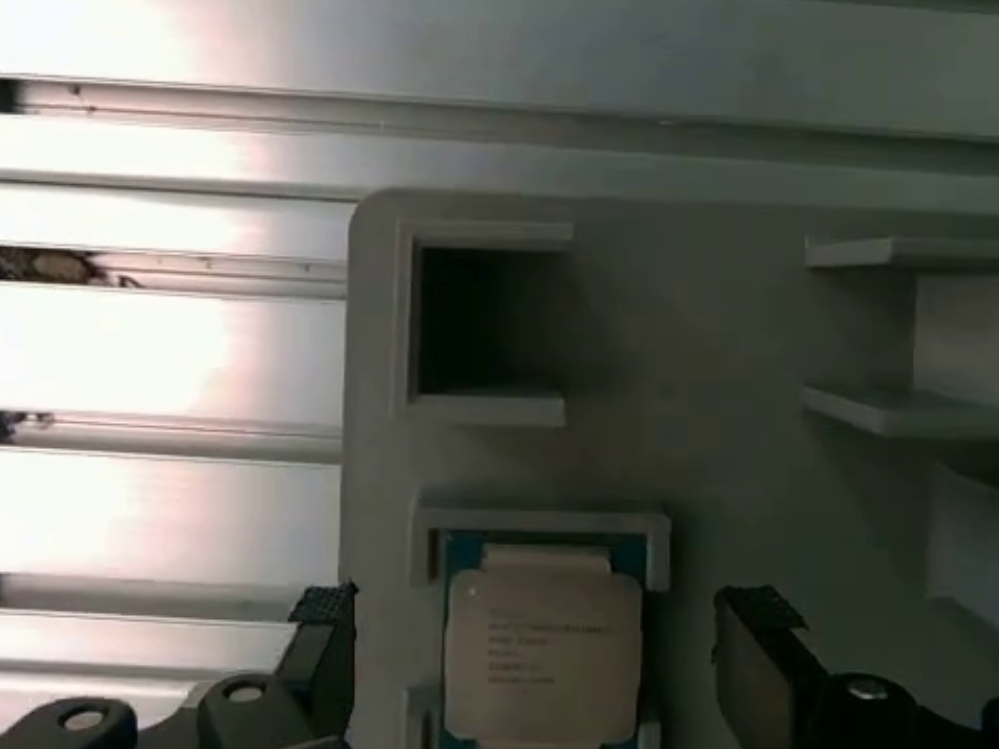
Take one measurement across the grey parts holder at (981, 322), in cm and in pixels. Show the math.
Physical span: about 3.8 cm
Opposite edges: (926, 436), (929, 238)
Span in the image = sqrt((929 - 926)^2 + (436 - 238)^2) = 198 px
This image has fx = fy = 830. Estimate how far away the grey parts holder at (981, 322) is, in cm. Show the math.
Depth = focal length * physical span / span in the image = 830 * 3.8 / 198 = 15.9 cm
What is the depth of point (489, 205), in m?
0.195
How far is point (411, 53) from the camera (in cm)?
19.7
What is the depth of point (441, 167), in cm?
19.8
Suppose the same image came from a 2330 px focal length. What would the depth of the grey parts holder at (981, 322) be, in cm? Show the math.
Depth = focal length * physical span / span in the image = 2330 * 3.8 / 198 = 44.7 cm
